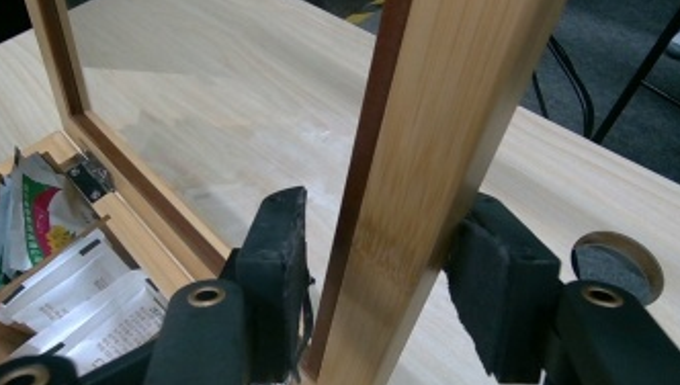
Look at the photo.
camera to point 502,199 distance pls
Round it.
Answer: 30 centimetres
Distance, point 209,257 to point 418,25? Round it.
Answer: 14 centimetres
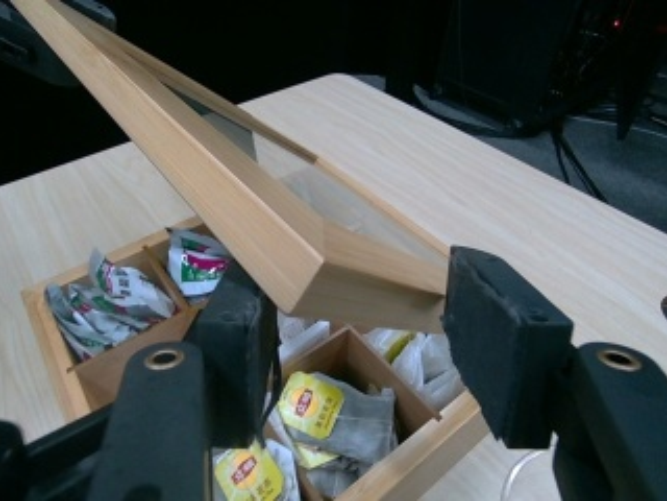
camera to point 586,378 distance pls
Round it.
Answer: 6 centimetres
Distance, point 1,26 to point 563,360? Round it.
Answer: 25 centimetres
